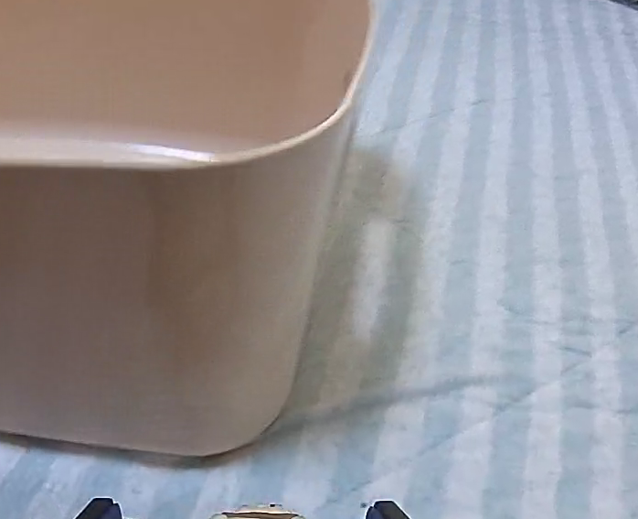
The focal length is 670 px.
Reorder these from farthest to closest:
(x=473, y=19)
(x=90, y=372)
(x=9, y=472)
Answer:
(x=473, y=19)
(x=9, y=472)
(x=90, y=372)

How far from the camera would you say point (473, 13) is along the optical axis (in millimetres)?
526

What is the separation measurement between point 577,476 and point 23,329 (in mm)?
174

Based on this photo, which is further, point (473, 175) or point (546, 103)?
point (546, 103)

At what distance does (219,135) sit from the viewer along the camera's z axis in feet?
1.075

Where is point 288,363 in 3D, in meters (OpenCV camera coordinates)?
(-0.009, 0.030, 0.196)

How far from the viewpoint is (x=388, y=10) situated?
1.682 ft

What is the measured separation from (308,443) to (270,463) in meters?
0.014

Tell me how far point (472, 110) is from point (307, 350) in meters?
0.215

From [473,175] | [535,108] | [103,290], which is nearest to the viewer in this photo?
[103,290]

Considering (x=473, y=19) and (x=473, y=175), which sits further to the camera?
(x=473, y=19)

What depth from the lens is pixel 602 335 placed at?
0.254 metres

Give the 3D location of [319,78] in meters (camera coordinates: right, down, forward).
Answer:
(0.001, -0.078, 0.289)

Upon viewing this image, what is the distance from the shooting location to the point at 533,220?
1.016ft

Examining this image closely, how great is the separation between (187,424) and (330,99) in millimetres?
155

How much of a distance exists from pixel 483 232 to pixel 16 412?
8.12 inches

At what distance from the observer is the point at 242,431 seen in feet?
0.645

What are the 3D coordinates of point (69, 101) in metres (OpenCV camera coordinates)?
(-0.123, -0.083, 0.323)

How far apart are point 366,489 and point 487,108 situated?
0.877 ft

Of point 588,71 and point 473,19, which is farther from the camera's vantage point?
point 473,19

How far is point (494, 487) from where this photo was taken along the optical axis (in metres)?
0.201

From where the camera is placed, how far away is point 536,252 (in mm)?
291

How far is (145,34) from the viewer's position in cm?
30.2
